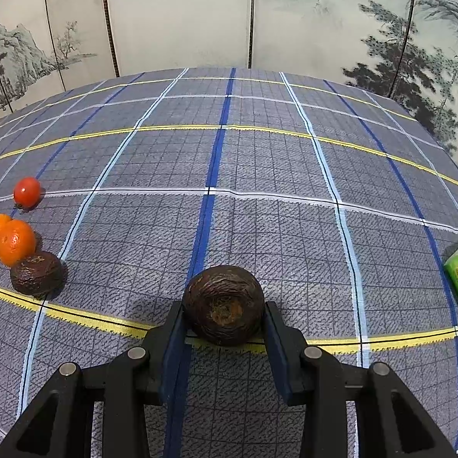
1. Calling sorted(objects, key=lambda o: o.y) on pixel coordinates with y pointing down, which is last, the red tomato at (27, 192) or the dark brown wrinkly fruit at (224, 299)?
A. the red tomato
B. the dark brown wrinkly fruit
B
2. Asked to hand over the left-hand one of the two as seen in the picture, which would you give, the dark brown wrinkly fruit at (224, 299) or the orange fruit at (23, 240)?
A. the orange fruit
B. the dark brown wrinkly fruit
A
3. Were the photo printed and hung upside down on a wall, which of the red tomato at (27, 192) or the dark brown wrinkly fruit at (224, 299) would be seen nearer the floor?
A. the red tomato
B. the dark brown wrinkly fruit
A
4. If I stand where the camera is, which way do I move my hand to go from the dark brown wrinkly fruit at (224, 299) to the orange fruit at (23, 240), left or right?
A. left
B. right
A
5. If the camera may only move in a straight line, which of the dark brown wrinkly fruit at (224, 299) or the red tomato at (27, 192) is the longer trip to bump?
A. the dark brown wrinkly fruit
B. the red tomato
B
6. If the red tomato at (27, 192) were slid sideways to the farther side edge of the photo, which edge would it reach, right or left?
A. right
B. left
A
